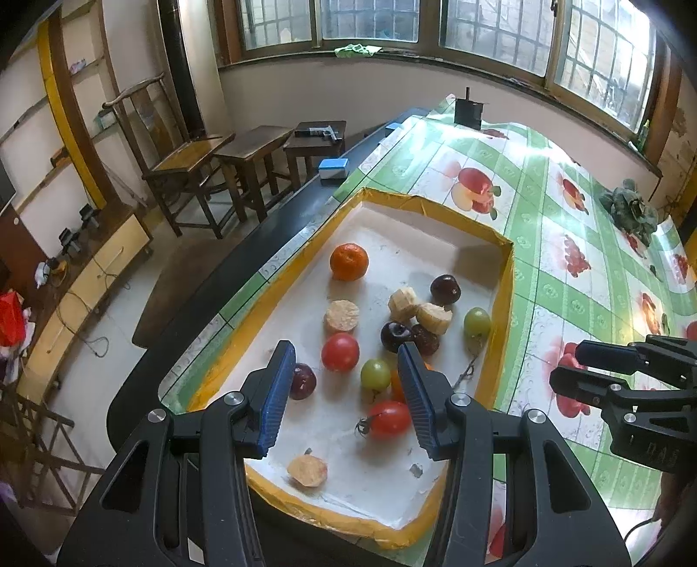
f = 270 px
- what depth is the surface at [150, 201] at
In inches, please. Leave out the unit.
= 60.2
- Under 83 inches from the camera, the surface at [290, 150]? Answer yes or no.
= yes
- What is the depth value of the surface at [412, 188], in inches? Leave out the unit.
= 13.1
